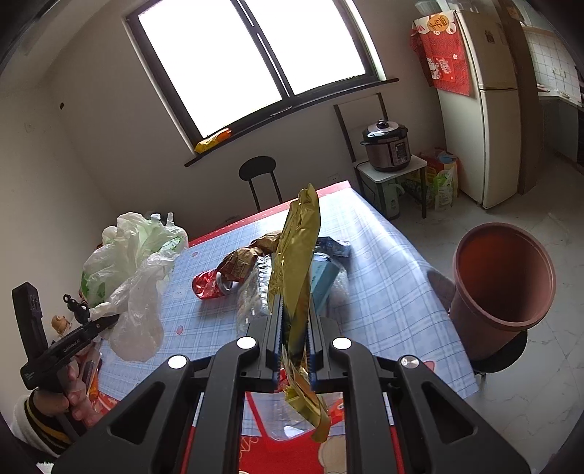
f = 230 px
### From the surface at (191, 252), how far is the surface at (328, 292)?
The surface at (191, 252) and the surface at (328, 292) sit about 0.61m from each other.

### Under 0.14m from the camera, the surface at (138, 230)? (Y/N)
N

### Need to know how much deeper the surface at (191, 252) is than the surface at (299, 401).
The surface at (191, 252) sits deeper in the scene than the surface at (299, 401), by 0.67m.

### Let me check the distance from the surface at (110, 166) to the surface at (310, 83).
Measured in 3D, the distance from the surface at (110, 166) to the surface at (310, 83) is 1.58m.

